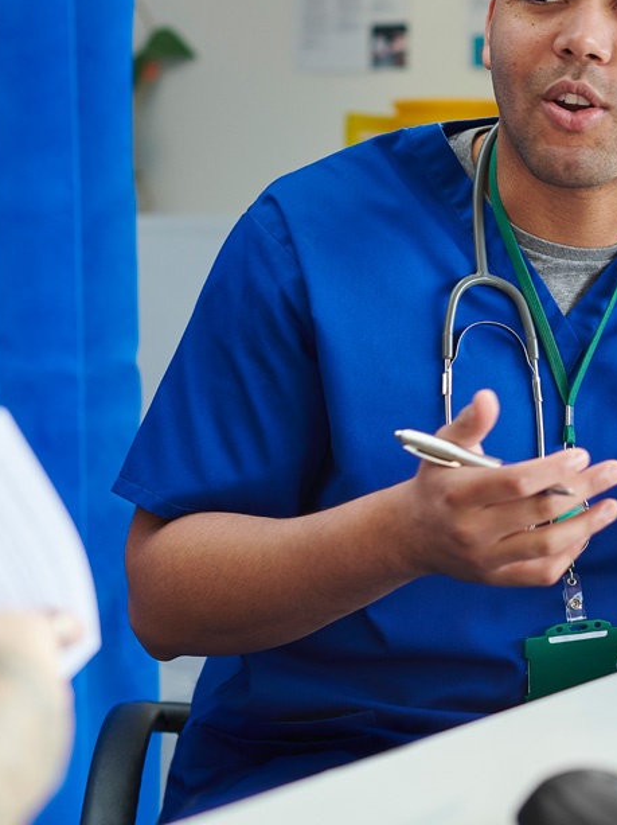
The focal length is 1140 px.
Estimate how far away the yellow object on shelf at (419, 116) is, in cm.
212.5
